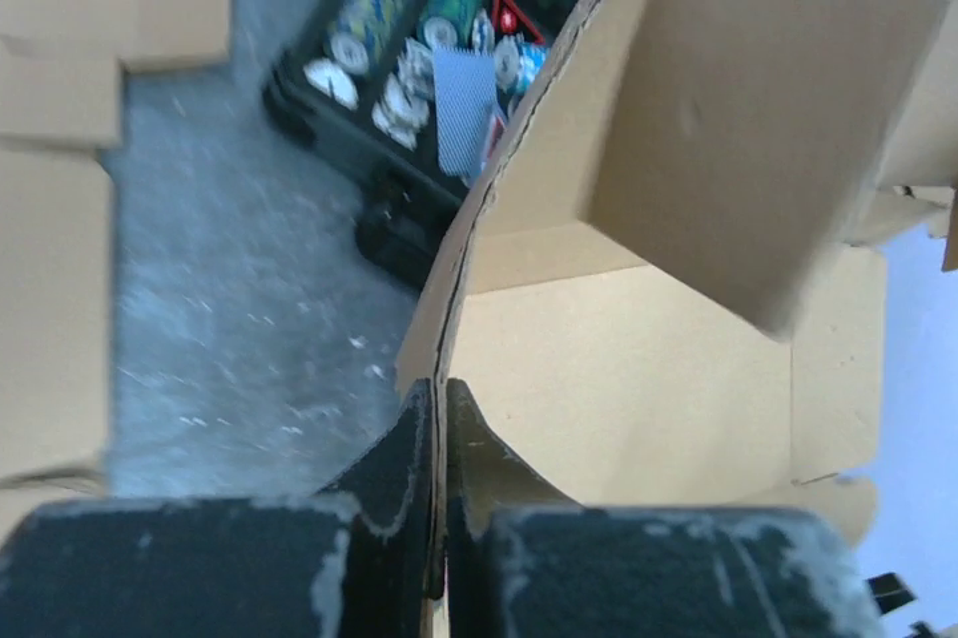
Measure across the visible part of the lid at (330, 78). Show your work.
Real span: about 3.8 cm
Endpoints: (308, 64), (357, 96)
Span in pixels = sqrt((357 - 308)^2 + (96 - 64)^2) = 59 px
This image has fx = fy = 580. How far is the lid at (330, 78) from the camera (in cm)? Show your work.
Distance = focal length * real span / span in pixels = 580 * 3.8 / 59 = 37.4 cm
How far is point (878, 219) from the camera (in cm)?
38.8
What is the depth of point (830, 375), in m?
0.376
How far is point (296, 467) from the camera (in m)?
0.373
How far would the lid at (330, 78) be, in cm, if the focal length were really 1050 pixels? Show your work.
Distance = focal length * real span / span in pixels = 1050 * 3.8 / 59 = 67.6 cm
